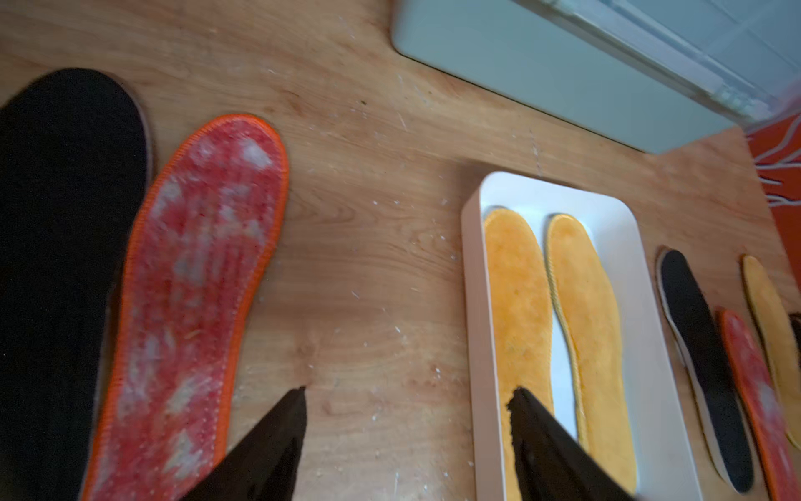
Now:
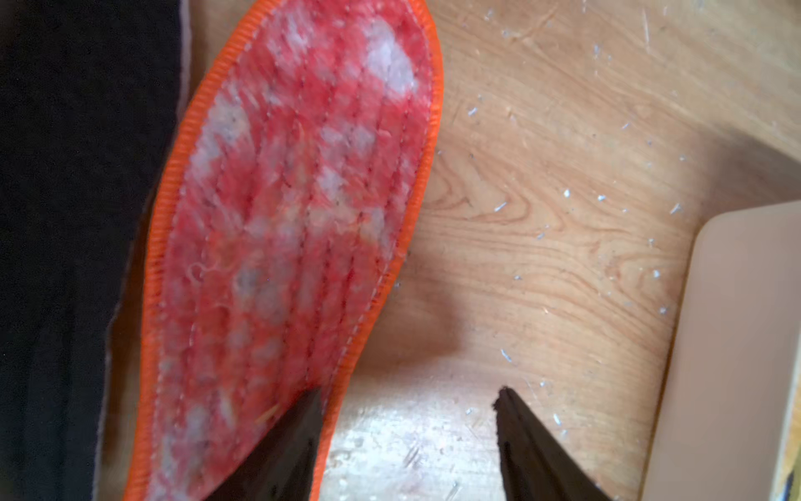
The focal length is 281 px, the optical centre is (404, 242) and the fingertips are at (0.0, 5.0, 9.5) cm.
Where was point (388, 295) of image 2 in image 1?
[266, 265]
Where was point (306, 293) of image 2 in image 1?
[215, 269]
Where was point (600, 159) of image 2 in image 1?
[391, 183]
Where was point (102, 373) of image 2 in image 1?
[103, 319]
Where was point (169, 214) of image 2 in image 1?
[139, 235]
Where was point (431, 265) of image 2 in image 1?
[298, 249]
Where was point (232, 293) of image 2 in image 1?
[173, 272]
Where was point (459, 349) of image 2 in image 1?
[324, 294]
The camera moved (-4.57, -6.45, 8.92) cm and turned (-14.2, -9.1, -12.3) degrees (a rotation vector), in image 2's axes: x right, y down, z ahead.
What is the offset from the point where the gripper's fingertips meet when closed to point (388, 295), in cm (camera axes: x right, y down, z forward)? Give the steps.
Match in image 1: (266, 265)
Lens distortion: small
Without the rotation = (266, 265) rotated by (14.2, 9.1, 12.3) degrees = (321, 172)
Disparity in y = 172 - 295 = -123 px
Pixels from centre = 172 - 242 = -70 px
Depth = (focal length * move down - pixels from centre * move ahead) / disparity = (281 * (-6.45) - (-70) * 8.92) / (-123) = (-1812.45 - (-624.4)) / (-123) = -1188.05 / (-123) = 9.7 cm
Right of the camera = (x - centre x) * depth / focal length = (388 - 404) * 9.7 / 281 = -0.6 cm
Down from the camera = (y - centre y) * depth / focal length = (295 - 242) * 9.7 / 281 = 1.8 cm
Offset = (right, down, depth) - fingertips = (-0.6, 1.8, 9.7) - (0.0, 5.0, 9.5) = (-0.6, -3.2, 0.2) cm
Would the fingertips close on that exact spot? no
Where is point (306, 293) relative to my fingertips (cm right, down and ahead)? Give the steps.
Match in image 1: (215, 269)
Lens distortion: small
Without the rotation = (215, 269) rotated by (14.2, 9.1, 12.3) degrees = (276, 166)
Disparity in y = 166 - 293 = -127 px
Pixels from centre = 166 - 242 = -76 px
Depth = (focal length * move down - pixels from centre * move ahead) / disparity = (281 * (-6.45) - (-76) * 8.92) / (-127) = (-1812.45 - (-677.92)) / (-127) = -1134.53 / (-127) = 8.9 cm
Right of the camera = (x - centre x) * depth / focal length = (306 - 404) * 8.9 / 281 = -3.1 cm
Down from the camera = (y - centre y) * depth / focal length = (293 - 242) * 8.9 / 281 = 1.6 cm
Offset = (right, down, depth) - fingertips = (-3.1, 1.6, 8.9) - (0.0, 5.0, 9.5) = (-3.1, -3.4, -0.6) cm
Would the fingertips close on that exact spot? no
